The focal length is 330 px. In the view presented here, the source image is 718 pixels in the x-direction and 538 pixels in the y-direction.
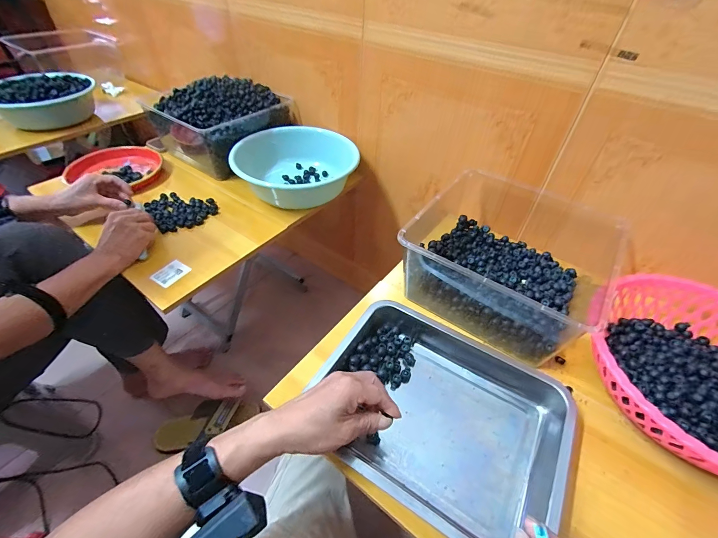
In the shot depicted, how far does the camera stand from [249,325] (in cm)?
115.2

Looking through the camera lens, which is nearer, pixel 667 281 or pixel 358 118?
pixel 667 281

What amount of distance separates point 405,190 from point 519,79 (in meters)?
0.347

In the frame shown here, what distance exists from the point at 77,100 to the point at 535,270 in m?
1.522

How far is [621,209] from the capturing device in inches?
23.23

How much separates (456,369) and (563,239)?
38.7 cm

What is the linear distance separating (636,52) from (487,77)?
0.707 ft

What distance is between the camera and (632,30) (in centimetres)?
46.8

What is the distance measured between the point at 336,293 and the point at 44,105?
1.172m

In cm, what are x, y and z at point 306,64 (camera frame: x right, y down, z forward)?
(-14.1, -54.5, 87.9)

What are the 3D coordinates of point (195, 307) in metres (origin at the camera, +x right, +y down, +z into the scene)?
(-0.587, 0.139, 1.182)

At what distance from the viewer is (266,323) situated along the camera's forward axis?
1178mm

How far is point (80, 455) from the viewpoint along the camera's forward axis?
0.820 m

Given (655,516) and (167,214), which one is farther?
(167,214)

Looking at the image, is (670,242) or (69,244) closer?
(670,242)

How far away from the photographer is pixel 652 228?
0.580 metres

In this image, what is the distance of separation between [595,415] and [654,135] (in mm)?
437

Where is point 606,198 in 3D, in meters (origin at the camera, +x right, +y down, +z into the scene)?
(0.448, -0.127, 0.597)

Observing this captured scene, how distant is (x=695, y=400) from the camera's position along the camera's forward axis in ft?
1.388

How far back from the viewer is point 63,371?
3.183 feet

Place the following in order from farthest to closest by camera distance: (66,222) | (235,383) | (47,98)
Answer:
1. (47,98)
2. (235,383)
3. (66,222)

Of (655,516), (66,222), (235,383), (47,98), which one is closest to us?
(655,516)

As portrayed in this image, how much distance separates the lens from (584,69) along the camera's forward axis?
52.3 cm
